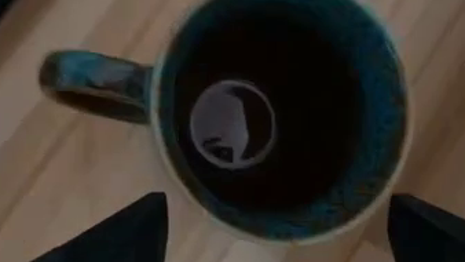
(1) Forward gap along the gripper's axis between gripper tips and the handle near (95, 82), in cm? Return JSON.
Solution: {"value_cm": 5.4}
(2) Find the left/right offset of the handle near (95, 82) relative to the tips of the gripper. Give it in cm. Return JSON. Count left as positive.
Solution: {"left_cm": 6.2}
(3) In the direction the gripper is pointing, how far off is the dark mug near (268, 99), in cm? Return JSON.
Solution: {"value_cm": 16.0}
(4) Robot, how far up or down in your own frame do you need to shift to line up with the handle near (95, 82), in cm? Return JSON. Positive means down.
Solution: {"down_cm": -2.2}
